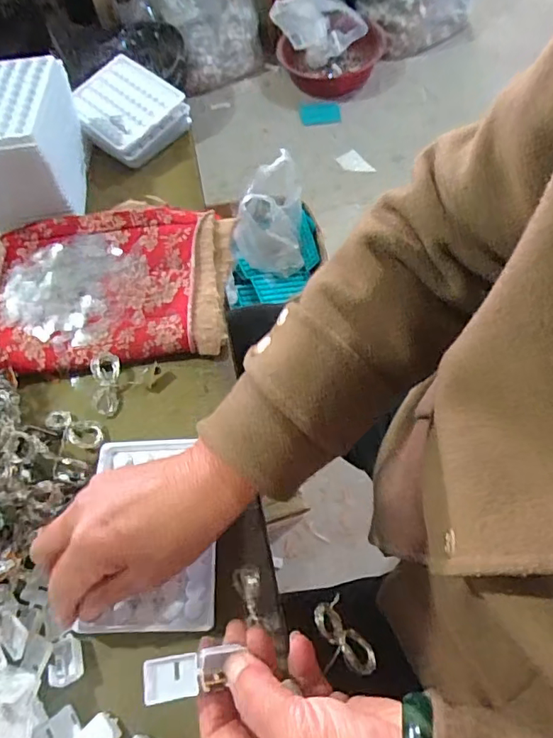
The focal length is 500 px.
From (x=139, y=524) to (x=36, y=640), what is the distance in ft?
0.437

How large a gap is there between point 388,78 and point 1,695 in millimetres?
1938

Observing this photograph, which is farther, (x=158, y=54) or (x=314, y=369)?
(x=158, y=54)

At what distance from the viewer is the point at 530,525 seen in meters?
0.210

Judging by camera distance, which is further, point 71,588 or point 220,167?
point 220,167

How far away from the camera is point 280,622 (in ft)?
1.074

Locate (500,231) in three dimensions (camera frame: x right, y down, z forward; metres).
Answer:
(0.116, -0.071, 0.259)

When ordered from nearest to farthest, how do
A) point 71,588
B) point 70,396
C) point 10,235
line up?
point 71,588 → point 70,396 → point 10,235

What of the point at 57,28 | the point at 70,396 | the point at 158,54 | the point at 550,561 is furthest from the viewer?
the point at 158,54

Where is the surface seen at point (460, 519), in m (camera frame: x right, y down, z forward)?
(0.086, 0.070, 0.233)

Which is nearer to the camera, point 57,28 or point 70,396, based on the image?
point 70,396

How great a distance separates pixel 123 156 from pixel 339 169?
1.122 metres

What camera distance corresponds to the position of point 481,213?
261 millimetres

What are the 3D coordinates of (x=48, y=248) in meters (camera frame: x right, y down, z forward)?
(-0.217, -0.115, 0.477)

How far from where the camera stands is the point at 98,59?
65.19 inches

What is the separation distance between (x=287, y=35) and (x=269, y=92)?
0.632 feet

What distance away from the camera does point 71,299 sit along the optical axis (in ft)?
1.473

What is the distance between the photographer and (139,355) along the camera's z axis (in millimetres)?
424

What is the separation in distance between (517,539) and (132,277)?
37.5cm

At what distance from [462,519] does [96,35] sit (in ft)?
6.223

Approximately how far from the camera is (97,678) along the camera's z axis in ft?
1.049

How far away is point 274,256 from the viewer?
99.9 cm

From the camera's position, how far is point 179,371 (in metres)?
0.424
